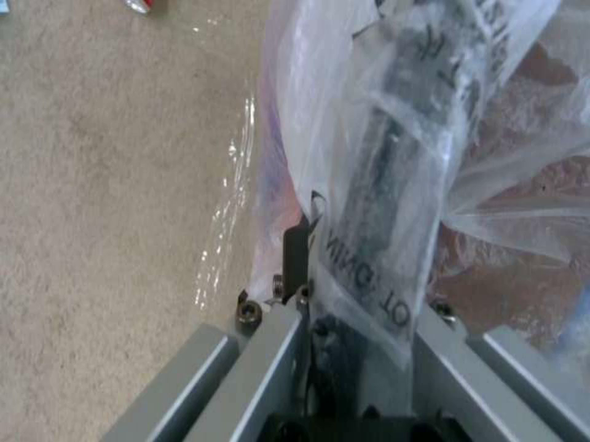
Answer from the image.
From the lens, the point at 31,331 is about forty-three centimetres away.
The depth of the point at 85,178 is forty-three centimetres.
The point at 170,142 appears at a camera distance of forty-four centimetres.
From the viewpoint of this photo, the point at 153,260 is forty-four centimetres away.
